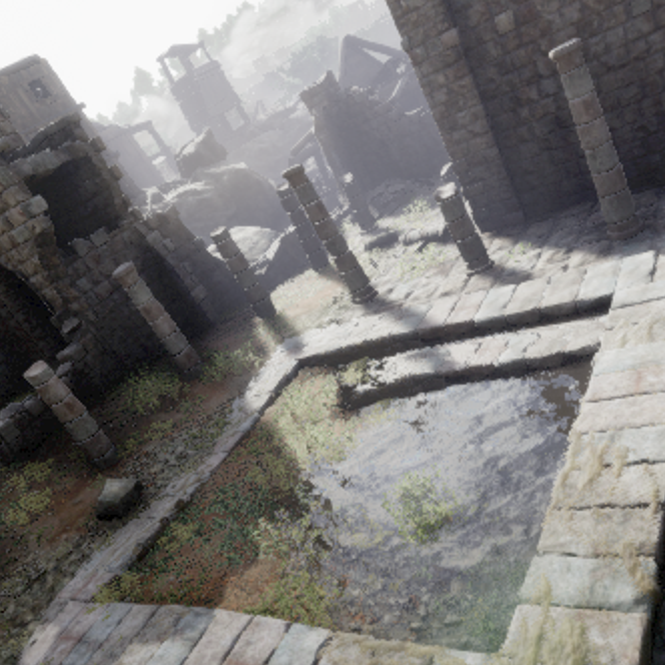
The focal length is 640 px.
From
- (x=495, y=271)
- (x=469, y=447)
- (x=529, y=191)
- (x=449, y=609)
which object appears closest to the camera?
(x=449, y=609)

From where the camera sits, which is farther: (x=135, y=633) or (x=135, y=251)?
(x=135, y=251)

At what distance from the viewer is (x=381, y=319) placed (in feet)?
49.0

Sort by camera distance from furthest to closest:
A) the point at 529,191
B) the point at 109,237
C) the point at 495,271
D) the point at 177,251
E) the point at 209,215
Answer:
the point at 209,215
the point at 177,251
the point at 109,237
the point at 529,191
the point at 495,271

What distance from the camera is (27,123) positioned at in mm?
35254

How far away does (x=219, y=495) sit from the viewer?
1207 cm

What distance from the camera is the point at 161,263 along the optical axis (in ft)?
65.8

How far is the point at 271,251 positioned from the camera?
2472cm

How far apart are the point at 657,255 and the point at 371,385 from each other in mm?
5969

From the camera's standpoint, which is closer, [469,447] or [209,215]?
[469,447]

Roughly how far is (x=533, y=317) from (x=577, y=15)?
7296 millimetres

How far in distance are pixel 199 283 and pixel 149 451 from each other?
23.4 ft

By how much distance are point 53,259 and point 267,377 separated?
6602mm

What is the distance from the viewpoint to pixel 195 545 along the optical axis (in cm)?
1100

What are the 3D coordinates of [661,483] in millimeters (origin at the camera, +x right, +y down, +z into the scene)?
(3554, 1639, 6625)

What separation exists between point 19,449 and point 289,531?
29.6 ft

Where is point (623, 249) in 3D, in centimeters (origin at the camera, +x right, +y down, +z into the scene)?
(591, -164, 1285)

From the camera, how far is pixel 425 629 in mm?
7130

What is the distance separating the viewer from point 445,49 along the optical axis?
15.6 metres

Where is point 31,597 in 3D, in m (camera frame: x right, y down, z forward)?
(-5.39, 4.81, 11.45)

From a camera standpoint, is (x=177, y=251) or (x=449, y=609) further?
(x=177, y=251)

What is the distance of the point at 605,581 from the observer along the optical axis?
5.97m

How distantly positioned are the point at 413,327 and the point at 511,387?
3.18 metres
